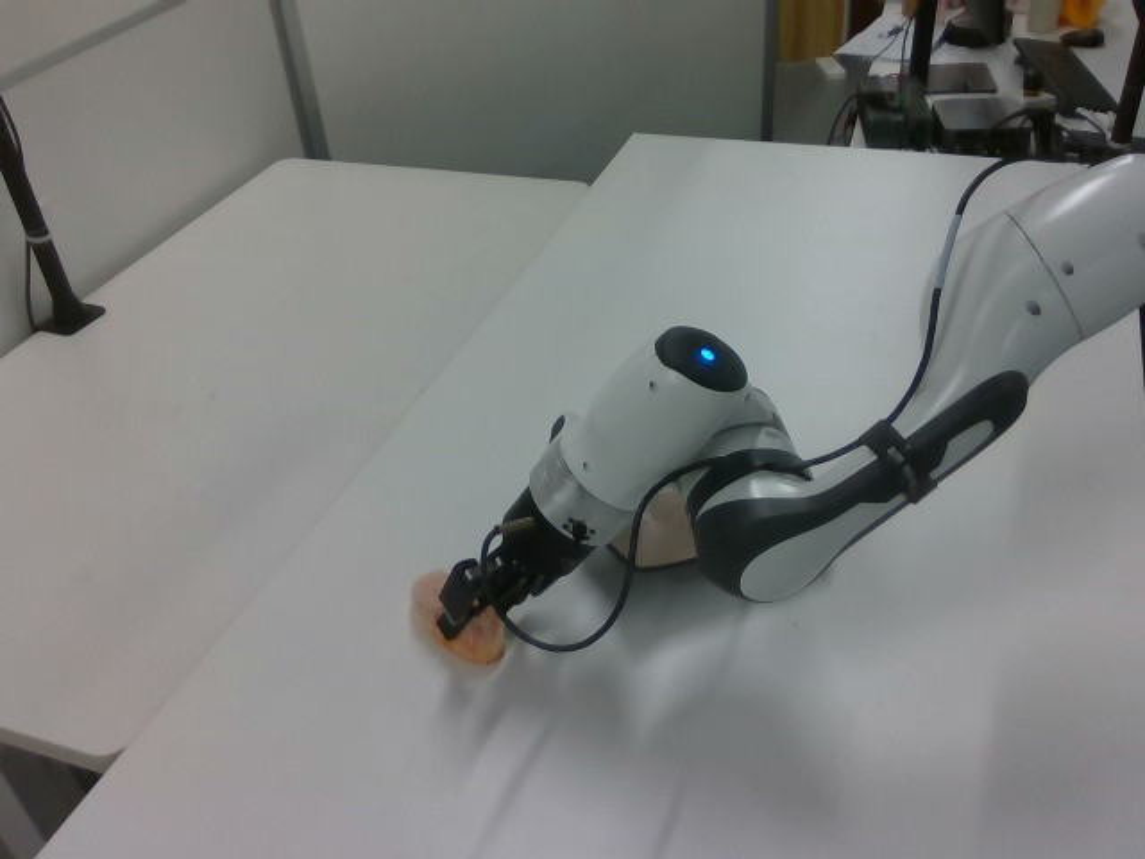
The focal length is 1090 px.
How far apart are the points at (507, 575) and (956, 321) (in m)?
0.396
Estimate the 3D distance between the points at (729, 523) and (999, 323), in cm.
22.9
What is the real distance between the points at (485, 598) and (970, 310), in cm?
44.1
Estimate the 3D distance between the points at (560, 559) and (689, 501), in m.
0.114
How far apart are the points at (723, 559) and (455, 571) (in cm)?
22.4
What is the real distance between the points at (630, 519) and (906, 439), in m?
0.214
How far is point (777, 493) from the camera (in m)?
0.776
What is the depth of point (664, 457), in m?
0.785
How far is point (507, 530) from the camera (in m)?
0.877
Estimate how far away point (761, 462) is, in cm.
79.7
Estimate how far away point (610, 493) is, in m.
0.809
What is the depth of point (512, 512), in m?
0.878
